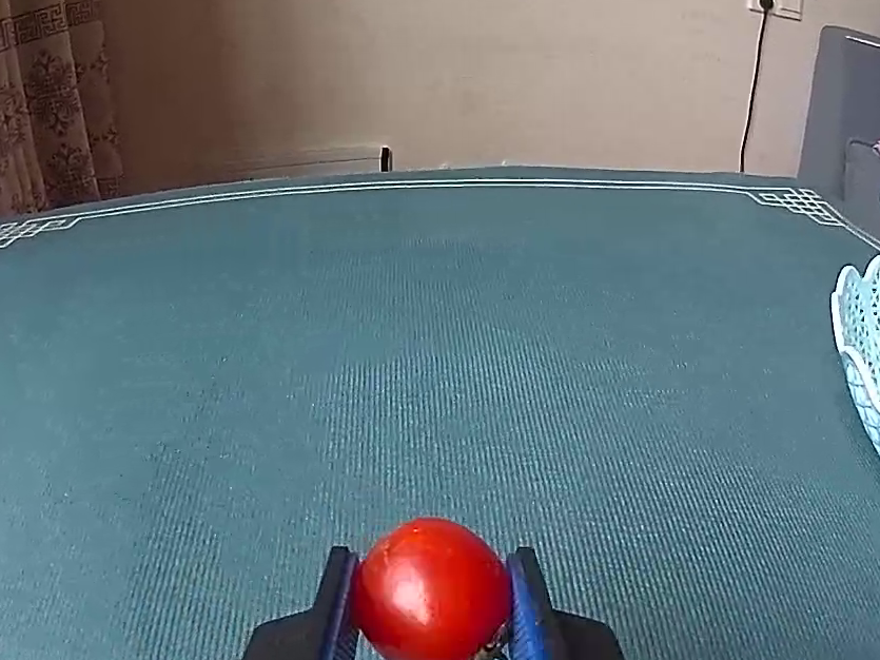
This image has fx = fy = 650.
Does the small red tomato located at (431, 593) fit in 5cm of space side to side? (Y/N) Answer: Y.
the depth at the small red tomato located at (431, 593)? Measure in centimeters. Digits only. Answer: 10.7
